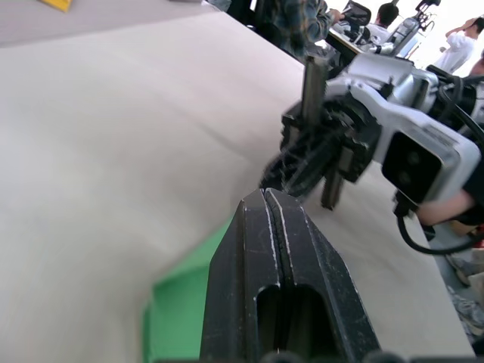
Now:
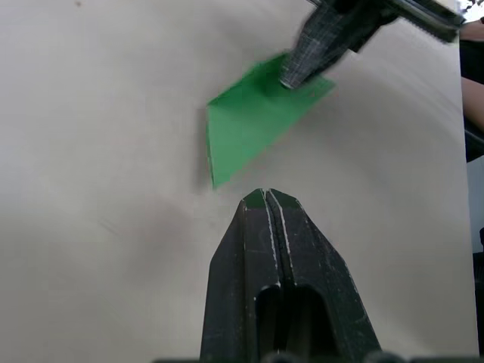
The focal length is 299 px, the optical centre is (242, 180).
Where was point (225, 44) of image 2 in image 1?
[181, 177]
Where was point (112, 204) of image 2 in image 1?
out of view
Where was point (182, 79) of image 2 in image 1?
[124, 234]
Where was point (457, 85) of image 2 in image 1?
hidden
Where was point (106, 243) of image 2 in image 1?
out of view
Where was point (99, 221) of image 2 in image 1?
out of view
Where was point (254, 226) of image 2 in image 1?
on the gripper
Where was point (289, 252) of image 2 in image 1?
on the gripper
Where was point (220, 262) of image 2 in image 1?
on the gripper
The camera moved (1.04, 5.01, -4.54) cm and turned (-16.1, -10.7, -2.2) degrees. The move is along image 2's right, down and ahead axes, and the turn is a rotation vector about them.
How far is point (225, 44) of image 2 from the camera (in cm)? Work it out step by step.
In image 1: (181, 177)
Lens distortion: small
Without the rotation = (181, 177) rotated by (16.1, 10.7, 2.2) degrees = (238, 90)
Disparity in y = 90 − 44 = 46 px
Pixels from centre = 90 − 180 = -90 px
Depth = (focal length × move down − pixels from centre × move ahead) ÷ disparity = (299 × 5.01 − (-90) × (-4.54)) ÷ 46 = (1497.99 − 408.6) ÷ 46 = 1089.39 ÷ 46 = 23.7 cm
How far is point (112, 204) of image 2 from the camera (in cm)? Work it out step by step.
In image 1: out of view, so can't triangulate
Depth ≈ 14.3 cm
